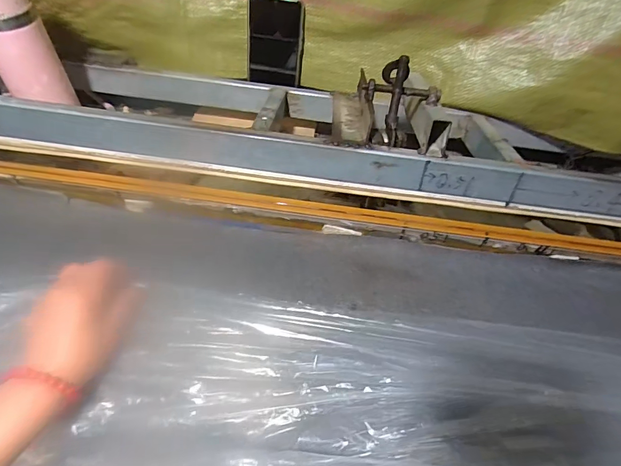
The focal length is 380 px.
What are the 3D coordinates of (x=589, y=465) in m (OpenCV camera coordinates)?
(0.234, 0.195, 0.315)

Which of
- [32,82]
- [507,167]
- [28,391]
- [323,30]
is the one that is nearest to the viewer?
[28,391]

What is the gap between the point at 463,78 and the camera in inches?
20.65

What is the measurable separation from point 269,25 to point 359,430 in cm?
53.9

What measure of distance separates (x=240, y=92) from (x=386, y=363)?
429 mm

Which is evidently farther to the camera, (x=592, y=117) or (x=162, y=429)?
(x=592, y=117)

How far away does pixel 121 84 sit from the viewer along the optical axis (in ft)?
1.829

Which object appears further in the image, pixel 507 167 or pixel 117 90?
pixel 117 90

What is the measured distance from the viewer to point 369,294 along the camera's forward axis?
442 millimetres

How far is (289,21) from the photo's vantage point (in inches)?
21.56

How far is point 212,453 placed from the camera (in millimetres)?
330

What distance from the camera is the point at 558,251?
0.468 meters

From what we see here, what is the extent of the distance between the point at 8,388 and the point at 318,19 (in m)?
0.553

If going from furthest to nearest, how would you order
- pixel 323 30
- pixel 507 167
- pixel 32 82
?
pixel 323 30, pixel 32 82, pixel 507 167

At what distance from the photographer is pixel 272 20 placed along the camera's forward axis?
1.790 ft

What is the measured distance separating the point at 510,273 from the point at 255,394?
342 millimetres

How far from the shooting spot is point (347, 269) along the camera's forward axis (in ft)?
1.537

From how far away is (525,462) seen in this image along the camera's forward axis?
12.31 inches

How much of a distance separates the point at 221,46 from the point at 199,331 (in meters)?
0.422

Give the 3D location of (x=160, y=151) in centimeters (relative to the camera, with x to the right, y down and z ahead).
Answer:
(-16.1, -8.8, 40.3)

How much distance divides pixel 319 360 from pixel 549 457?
21.1cm

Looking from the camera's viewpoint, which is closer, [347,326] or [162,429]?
[162,429]

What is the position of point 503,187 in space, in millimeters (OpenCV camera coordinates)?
(209, -49, 406)
